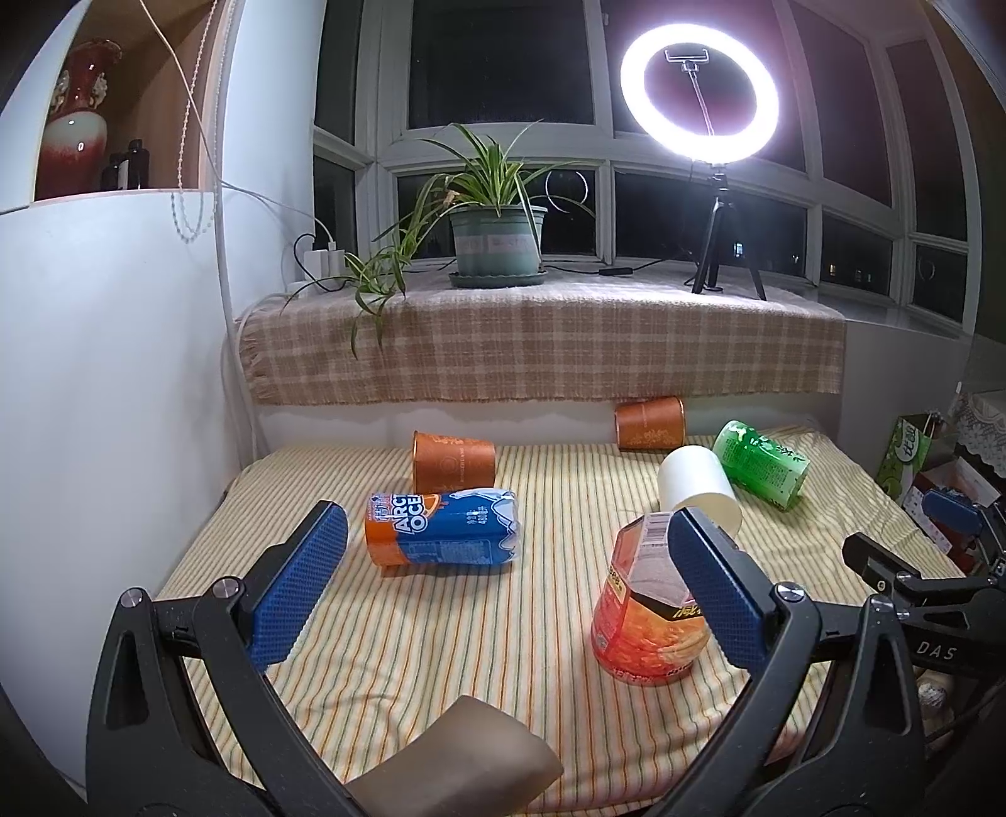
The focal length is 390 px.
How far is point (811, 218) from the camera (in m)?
1.00
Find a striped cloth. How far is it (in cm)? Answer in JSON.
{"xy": [393, 645], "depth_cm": 22.9}
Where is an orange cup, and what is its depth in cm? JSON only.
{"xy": [445, 464], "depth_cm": 37.2}
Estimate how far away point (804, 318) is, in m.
0.42
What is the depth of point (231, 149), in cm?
37.0
